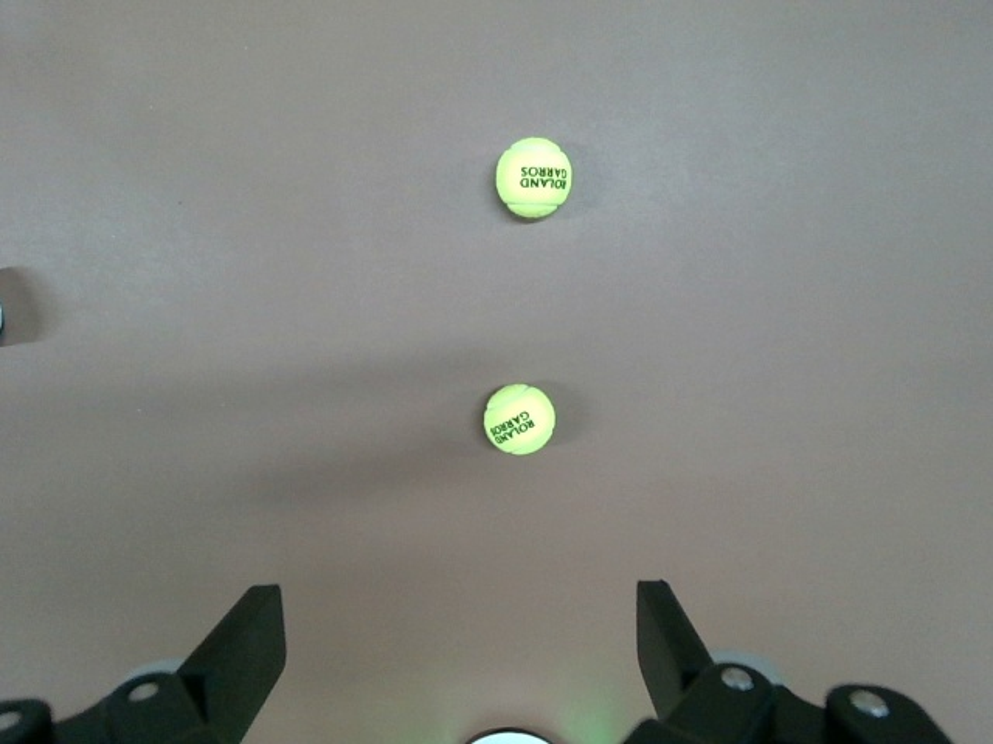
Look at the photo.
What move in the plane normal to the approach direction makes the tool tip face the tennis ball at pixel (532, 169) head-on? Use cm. right 4.2cm; up 19.2cm
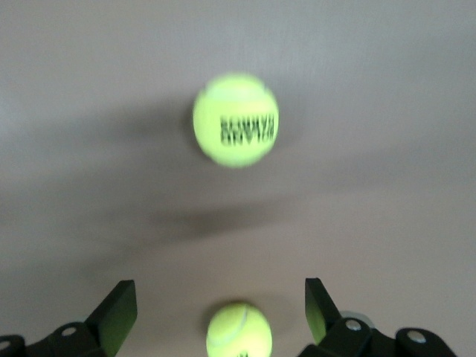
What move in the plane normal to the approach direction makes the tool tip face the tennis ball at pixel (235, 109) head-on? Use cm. right 0.8cm; up 10.3cm
